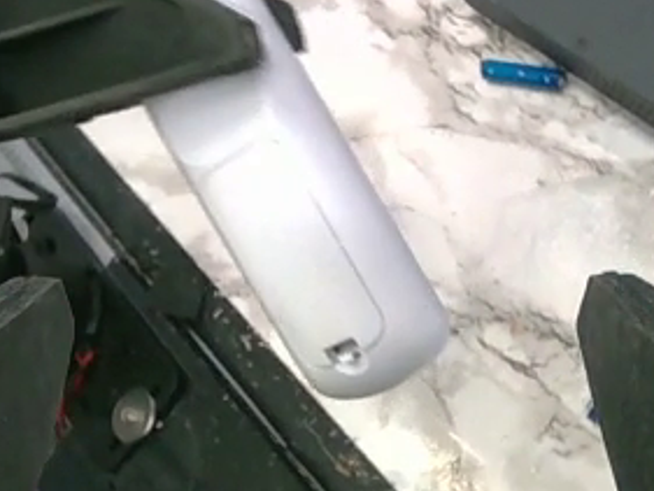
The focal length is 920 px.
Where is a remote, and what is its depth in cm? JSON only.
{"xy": [299, 210], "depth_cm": 23.9}
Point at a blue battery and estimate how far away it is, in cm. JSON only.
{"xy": [524, 75], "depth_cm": 44.2}
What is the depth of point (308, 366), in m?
0.24
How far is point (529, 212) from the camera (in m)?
0.42
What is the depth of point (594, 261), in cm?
39.8
